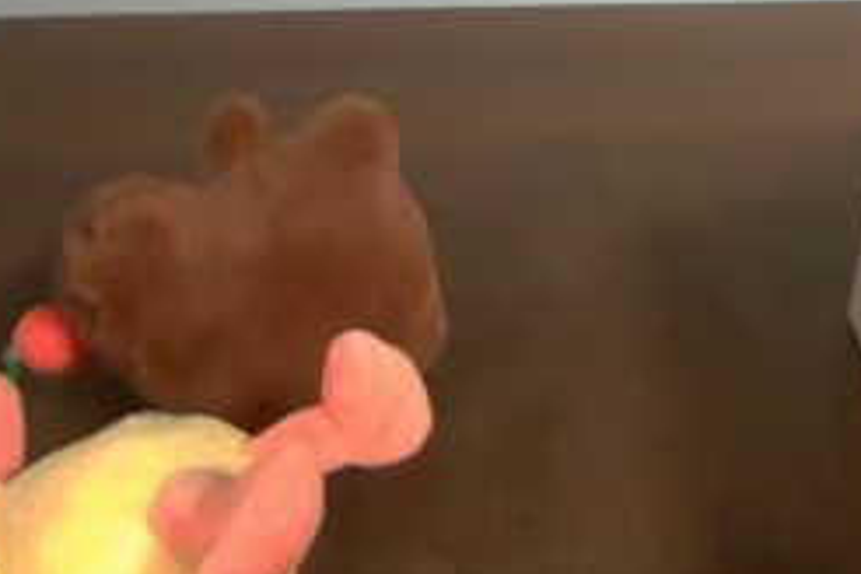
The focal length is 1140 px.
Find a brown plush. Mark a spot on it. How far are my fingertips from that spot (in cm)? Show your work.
Where the fingertips would meet: at (503, 534), depth ≈ 9.5 cm
Brown plush: at (236, 267), depth ≈ 32.3 cm
Ahead = object depth − fingertip depth = 32.3 − 9.5 = 22.8 cm
Right of the fingertips ≈ -7.8 cm
Down from the fingertips ≈ 0.5 cm
Total distance = √(ahead² + right² + down²) = √(22.8² + (-7.8)² + 0.5²) = 24.1 cm
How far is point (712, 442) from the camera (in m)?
0.35
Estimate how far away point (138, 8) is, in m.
0.61
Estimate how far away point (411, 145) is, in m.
0.50
